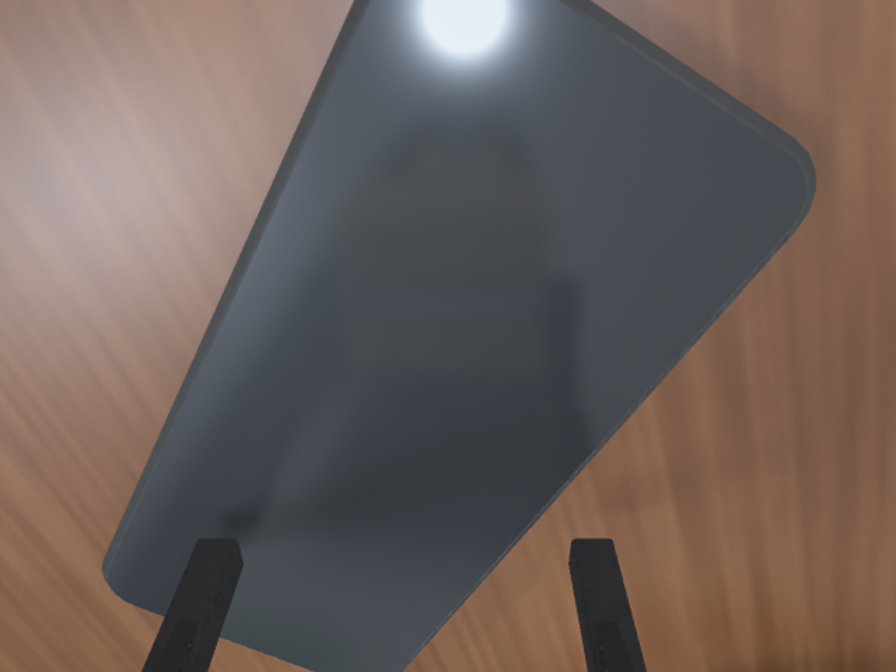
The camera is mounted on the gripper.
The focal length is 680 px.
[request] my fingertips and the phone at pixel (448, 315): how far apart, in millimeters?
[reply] The distance from the fingertips to the phone at pixel (448, 315) is 49 mm.
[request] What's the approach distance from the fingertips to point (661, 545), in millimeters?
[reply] Along the gripper's pointing direction, point (661, 545) lies ahead of the fingertips by 10 mm.
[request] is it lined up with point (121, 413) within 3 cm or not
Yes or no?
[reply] No.
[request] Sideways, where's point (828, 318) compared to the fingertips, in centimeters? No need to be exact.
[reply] The side-to-side move that centers the gripper on point (828, 318) is 7 cm to the right.
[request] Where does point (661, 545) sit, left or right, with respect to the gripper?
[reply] Measured against the claw, point (661, 545) lies right.
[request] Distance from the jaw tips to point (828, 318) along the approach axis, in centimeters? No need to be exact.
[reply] Along the tool axis, point (828, 318) sits beyond the tool tip by 1 cm.
